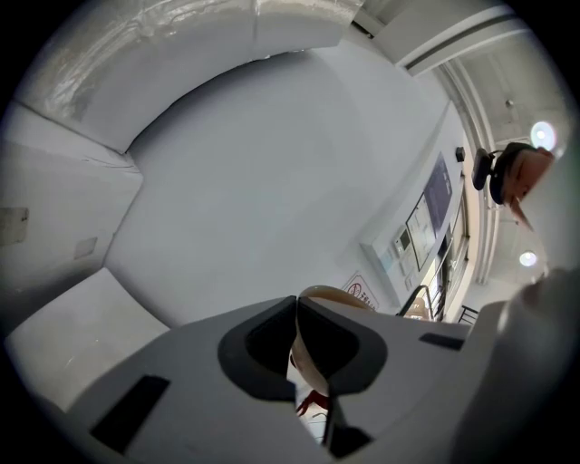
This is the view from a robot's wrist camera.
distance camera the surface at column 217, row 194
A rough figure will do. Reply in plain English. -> The camera is separated from the surface at column 217, row 194 by 269 mm.
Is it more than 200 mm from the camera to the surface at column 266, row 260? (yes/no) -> Yes.
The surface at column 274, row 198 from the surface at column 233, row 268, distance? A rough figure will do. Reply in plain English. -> From the surface at column 274, row 198 to the surface at column 233, row 268 it is 191 mm.
